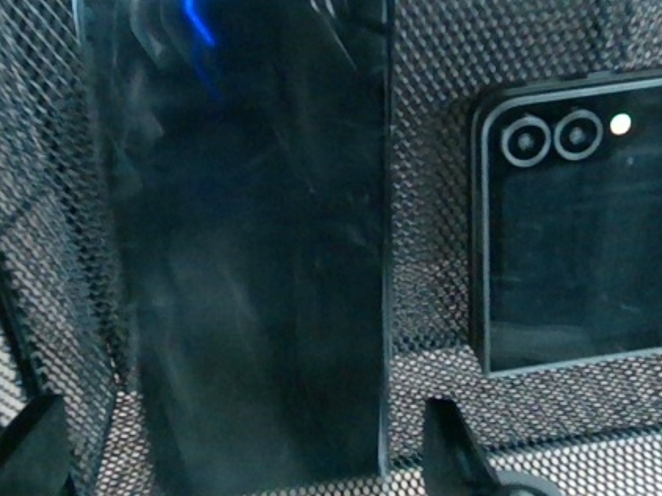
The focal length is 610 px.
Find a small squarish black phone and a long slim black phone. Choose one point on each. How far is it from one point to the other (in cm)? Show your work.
Small squarish black phone: at (609, 226), depth ~ 16.1 cm
Long slim black phone: at (232, 214), depth ~ 16.7 cm
Difference across the image ~ 10.1 cm
Depth difference = 16.7 - 16.1 = 0.6 cm
Straight-line distance = sqrt(difference across the image**2 + depth difference**2) = sqrt(10.1**2 + 0.6**2) = 10.1 cm
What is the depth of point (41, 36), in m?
0.173
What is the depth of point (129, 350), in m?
0.183
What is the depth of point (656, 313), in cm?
17.2
